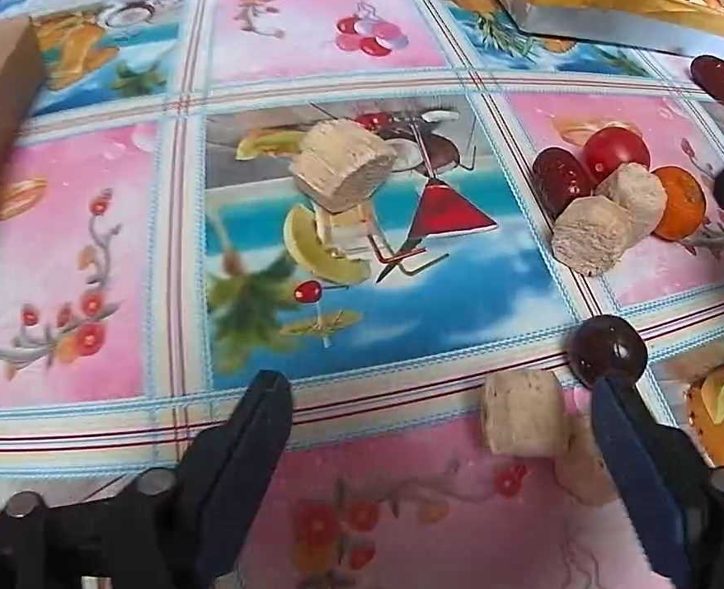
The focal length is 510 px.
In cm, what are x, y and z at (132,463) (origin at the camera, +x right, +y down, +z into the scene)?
(-7.0, 5.1, 13.5)

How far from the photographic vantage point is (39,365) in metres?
0.148

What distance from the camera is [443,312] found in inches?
6.65

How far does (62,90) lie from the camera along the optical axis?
8.69 inches

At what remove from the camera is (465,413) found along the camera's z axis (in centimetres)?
15.0

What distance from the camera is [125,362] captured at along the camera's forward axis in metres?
0.152

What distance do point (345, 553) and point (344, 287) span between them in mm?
86

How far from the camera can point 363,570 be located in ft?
0.407

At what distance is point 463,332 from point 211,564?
0.375 ft

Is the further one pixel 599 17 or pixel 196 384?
pixel 599 17

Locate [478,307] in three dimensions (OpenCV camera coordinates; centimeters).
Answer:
(4.0, 0.5, 17.0)

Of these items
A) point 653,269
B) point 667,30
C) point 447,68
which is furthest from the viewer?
point 667,30

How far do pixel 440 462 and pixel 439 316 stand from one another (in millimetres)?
50

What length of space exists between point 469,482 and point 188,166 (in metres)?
0.158

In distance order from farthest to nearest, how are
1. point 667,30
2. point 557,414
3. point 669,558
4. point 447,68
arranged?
1. point 667,30
2. point 447,68
3. point 557,414
4. point 669,558

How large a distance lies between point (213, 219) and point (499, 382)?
117 mm

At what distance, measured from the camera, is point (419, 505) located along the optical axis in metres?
0.135

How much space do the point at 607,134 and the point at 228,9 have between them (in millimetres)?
230

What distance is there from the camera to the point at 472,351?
161 millimetres

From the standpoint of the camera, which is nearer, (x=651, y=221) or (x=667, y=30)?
(x=651, y=221)

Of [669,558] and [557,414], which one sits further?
[557,414]

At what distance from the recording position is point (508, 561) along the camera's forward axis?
12.6cm

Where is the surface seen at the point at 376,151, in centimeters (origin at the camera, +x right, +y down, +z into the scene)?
(0.4, -4.9, 17.0)
